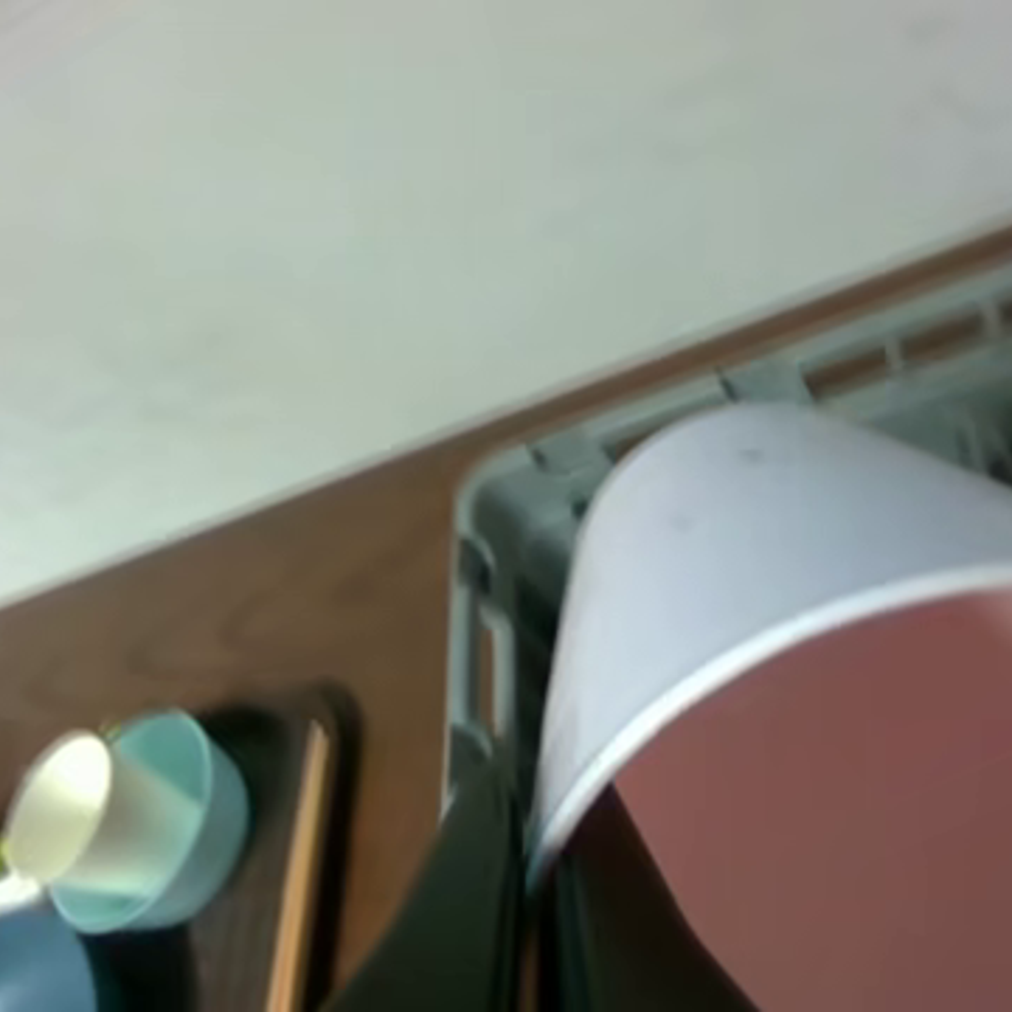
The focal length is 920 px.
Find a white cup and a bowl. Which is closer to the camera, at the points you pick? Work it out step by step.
White cup: at (96, 833), depth: about 45.7 cm
Bowl: at (167, 740), depth: about 53.3 cm
Depths: 45.7 < 53.3
Answer: white cup
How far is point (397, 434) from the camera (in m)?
0.636
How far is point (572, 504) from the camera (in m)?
0.457
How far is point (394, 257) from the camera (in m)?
0.518
